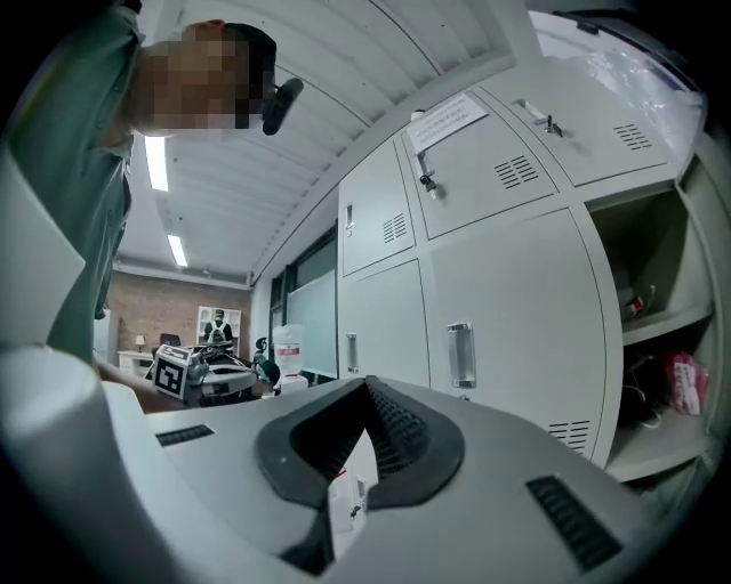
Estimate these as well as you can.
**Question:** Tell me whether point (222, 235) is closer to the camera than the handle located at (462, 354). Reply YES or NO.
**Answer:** NO.

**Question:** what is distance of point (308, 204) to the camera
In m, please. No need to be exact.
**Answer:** About 1.80 m from the camera.

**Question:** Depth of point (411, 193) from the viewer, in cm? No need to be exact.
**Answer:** Its depth is about 38 cm.

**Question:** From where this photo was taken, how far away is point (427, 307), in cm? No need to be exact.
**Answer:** The depth is 32 cm.

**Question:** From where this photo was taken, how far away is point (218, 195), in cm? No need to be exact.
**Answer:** I'd say 146 cm.

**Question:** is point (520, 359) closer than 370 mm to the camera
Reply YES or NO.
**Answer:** YES.

